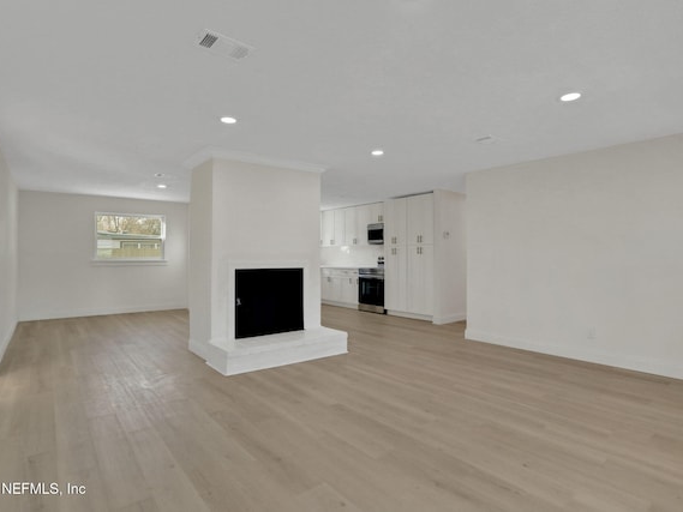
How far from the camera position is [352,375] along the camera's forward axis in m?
3.82

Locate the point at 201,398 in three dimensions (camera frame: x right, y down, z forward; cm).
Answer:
(-121, 123, 318)

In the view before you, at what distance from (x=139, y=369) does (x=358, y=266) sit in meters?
5.83

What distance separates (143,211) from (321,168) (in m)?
5.11

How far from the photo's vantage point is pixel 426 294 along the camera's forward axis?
22.8 feet

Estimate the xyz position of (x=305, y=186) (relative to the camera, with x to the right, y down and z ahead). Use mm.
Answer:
(-493, -949, 5041)

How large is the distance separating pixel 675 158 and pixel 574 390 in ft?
8.60

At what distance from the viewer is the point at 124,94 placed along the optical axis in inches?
112

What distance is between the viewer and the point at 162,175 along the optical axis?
571 cm

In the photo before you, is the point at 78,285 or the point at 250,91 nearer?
the point at 250,91

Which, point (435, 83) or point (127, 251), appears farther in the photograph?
point (127, 251)

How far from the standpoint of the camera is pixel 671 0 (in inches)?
73.1

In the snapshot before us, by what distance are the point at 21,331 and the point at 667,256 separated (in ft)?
29.5

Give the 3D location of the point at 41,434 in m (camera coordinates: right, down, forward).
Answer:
(-2.06, 1.23, 2.51)

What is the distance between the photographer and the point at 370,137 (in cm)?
391

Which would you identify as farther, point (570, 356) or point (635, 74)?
point (570, 356)

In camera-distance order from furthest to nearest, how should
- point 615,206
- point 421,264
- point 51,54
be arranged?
point 421,264, point 615,206, point 51,54

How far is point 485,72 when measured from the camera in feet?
8.40

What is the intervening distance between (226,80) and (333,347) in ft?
10.4

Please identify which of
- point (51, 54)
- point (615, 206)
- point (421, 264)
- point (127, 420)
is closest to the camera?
point (51, 54)

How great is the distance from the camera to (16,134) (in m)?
3.82

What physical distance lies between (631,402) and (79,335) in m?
7.01

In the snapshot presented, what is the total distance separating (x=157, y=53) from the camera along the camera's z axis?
7.49ft
